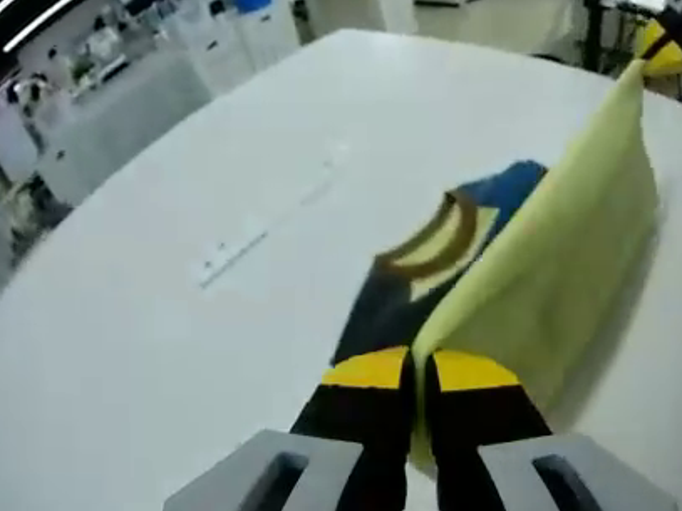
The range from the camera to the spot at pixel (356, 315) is thirty-five centimetres.
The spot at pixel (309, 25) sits three hundred twenty-three centimetres from the camera.
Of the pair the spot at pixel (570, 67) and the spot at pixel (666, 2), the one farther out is the spot at pixel (570, 67).
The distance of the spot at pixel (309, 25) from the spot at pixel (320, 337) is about three hundred eighty-one centimetres.
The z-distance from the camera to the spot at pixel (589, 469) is five centimetres.
